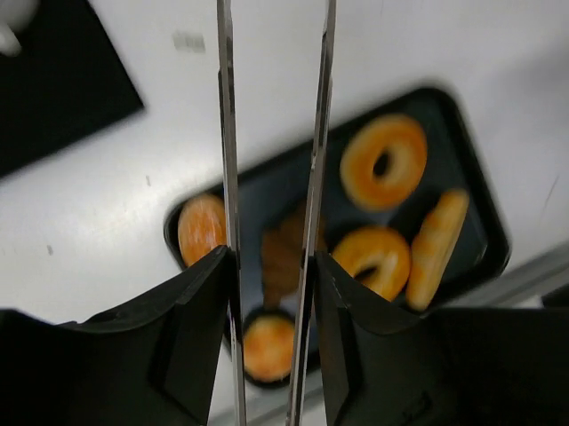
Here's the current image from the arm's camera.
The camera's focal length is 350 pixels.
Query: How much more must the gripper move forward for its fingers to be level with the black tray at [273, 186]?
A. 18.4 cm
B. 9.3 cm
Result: A
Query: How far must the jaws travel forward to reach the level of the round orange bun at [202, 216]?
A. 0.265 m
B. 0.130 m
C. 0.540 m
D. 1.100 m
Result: B
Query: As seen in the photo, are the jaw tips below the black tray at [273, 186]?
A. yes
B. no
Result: A
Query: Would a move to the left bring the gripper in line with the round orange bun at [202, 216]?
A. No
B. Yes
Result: B
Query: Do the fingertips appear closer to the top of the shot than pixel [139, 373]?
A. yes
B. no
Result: A
